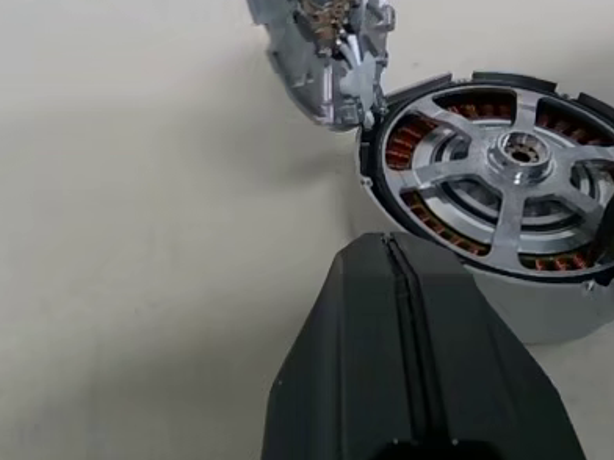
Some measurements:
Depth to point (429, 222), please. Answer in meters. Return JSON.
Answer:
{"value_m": 0.16}
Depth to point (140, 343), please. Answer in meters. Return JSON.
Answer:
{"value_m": 0.16}
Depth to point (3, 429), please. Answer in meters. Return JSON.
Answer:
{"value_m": 0.14}
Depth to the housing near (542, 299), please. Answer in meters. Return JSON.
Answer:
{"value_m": 0.14}
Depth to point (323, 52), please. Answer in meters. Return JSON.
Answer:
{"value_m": 0.16}
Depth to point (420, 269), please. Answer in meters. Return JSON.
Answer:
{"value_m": 0.08}
